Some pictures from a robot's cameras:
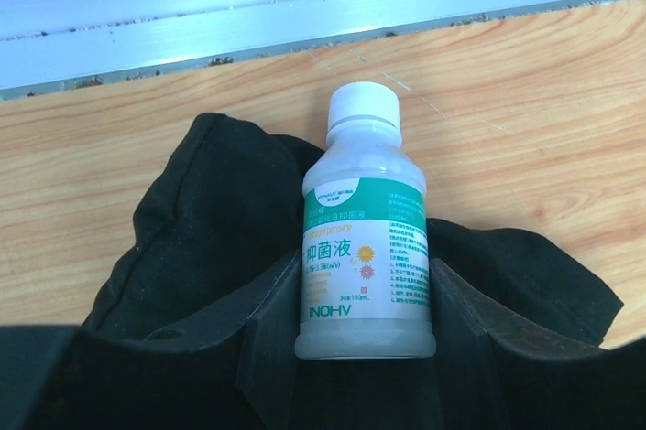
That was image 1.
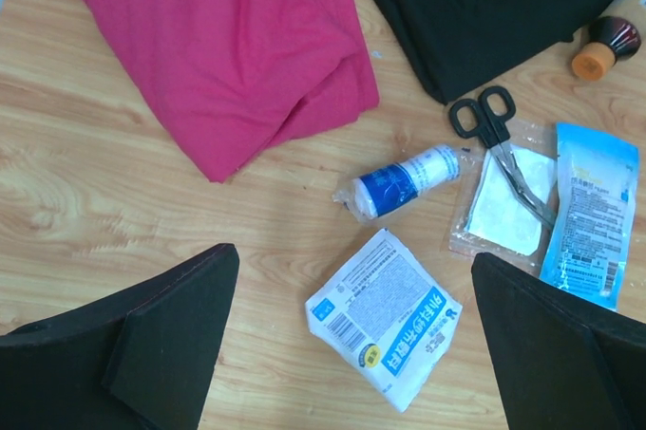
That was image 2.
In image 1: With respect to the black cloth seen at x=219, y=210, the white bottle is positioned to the right in the frame.
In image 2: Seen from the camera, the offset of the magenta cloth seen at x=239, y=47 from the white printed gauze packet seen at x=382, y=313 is 109mm to the left, 205mm up and 3mm back.
